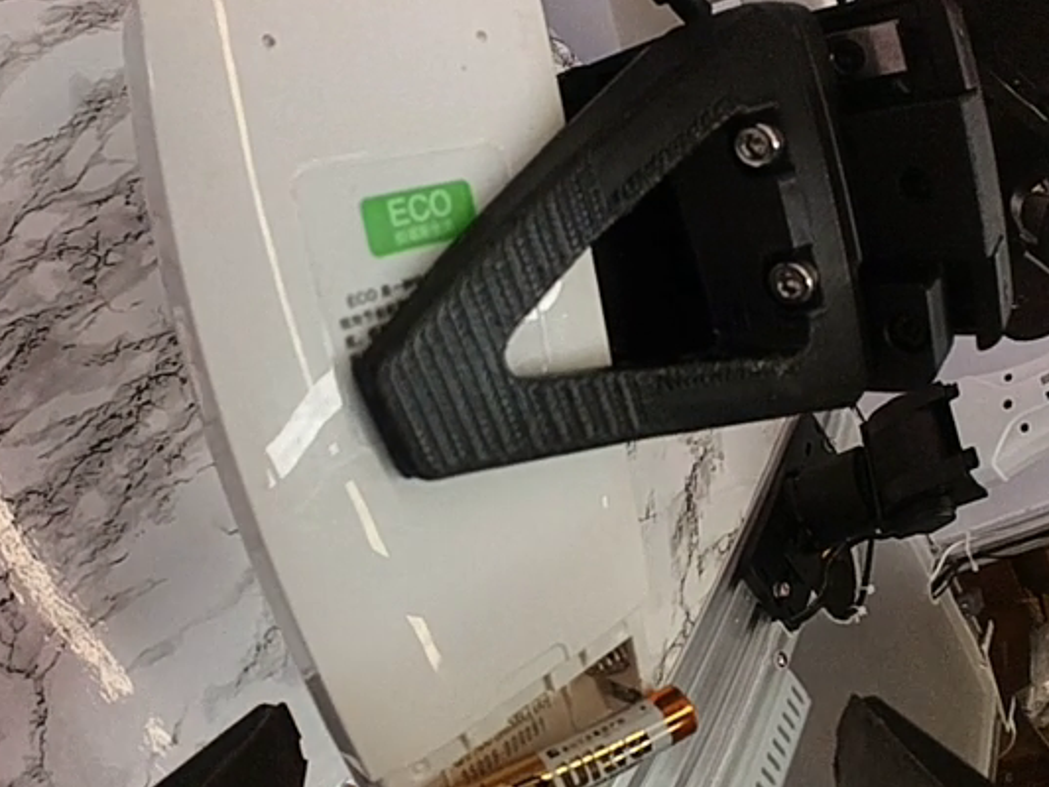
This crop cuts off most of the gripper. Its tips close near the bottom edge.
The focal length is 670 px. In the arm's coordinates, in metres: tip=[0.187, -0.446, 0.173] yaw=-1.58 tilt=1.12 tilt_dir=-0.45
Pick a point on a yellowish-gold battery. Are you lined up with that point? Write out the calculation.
Yellowish-gold battery: at (559, 766)
Going straight down, the gripper lands at: (558, 748)
Gap right in the picture ≈ 0.000 m
Gap up in the picture ≈ -0.003 m
Picture right, in the arm's axes = (cos(yaw), sin(yaw)) = (cos(-1.58), sin(-1.58)) = (-0.009, -1.000)
Picture up, in the arm's axes = (-sin(yaw), cos(yaw)) = (1.000, -0.009)
Move = gap right × picture right + gap up × picture up = 0.000 × (-0.009, -1.000) + (-0.003) × (1.000, -0.009) = (-0.003, 0.000) m
Target = tip + move = (0.187, -0.446) + (-0.003, 0.000) = (0.184, -0.446) m
Distance to move = √((-0.003)² + 0.000²) = 0.003 m
Lined up (within 0.02 m)? 0.003 < 0.02, so yes
